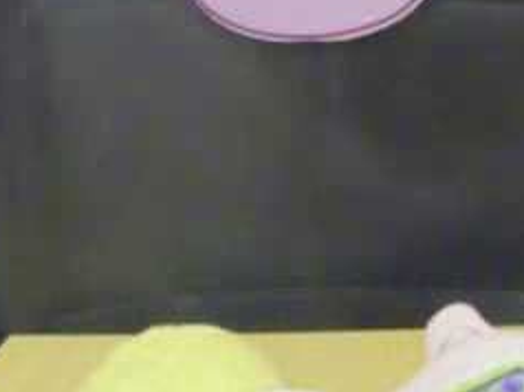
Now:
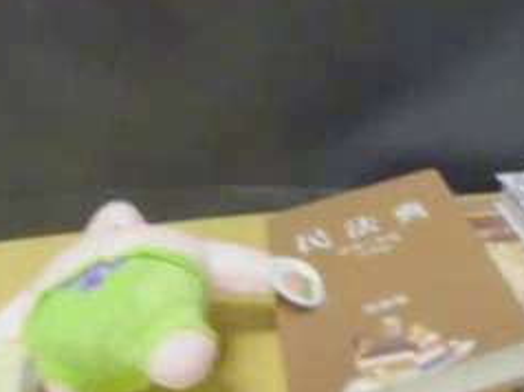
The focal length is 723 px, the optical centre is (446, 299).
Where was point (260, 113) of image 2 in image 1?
out of view
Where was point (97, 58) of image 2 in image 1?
[410, 146]
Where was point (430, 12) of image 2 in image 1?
out of view
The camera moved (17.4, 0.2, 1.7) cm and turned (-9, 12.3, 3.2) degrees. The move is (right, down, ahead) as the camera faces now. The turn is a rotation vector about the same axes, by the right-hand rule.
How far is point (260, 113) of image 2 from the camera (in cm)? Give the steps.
Same point in image 1: out of view, so can't triangulate
Depth ~ 80.4 cm
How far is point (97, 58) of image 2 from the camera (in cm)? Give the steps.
Same point in image 1: (410, 146)
Lens distortion: too large to triangulate
Depth ~ 70.6 cm
